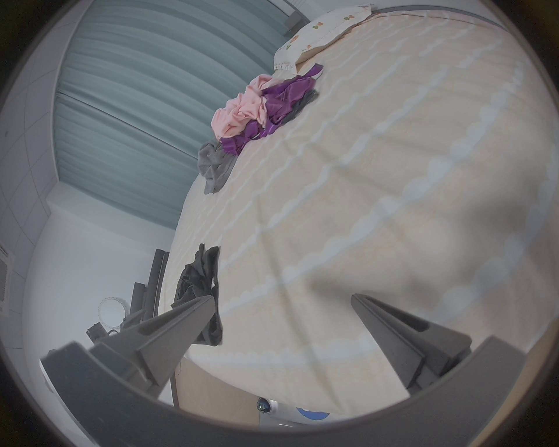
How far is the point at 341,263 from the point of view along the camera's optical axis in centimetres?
11.2

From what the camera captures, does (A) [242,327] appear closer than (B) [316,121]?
Yes

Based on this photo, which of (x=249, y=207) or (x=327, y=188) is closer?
(x=327, y=188)

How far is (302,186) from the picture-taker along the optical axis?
17.7cm

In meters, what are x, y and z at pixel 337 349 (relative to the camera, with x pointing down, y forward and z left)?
(0.092, 0.087, -0.043)

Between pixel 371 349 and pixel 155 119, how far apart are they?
200.6 cm

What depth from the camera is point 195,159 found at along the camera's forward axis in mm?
1528

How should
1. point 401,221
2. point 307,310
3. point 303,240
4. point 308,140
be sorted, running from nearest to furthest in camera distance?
point 401,221
point 307,310
point 303,240
point 308,140

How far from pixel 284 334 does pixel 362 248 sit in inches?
4.14

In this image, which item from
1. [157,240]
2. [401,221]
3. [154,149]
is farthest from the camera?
[157,240]

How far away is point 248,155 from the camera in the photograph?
37.4cm

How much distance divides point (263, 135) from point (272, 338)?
394mm

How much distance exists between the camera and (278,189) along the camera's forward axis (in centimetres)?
21.3

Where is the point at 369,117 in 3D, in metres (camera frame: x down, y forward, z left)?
(-0.119, 0.132, -0.101)

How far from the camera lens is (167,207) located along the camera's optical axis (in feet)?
6.650

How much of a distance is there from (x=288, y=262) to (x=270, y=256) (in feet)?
0.102

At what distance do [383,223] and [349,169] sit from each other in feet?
0.214

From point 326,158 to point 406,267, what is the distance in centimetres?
13.8

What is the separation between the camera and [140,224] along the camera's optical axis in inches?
79.90

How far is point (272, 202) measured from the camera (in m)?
0.211

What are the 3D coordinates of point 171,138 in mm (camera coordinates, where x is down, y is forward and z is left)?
(-918, 1276, 1167)

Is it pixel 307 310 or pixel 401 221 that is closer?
pixel 401 221

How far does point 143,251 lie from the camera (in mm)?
2003
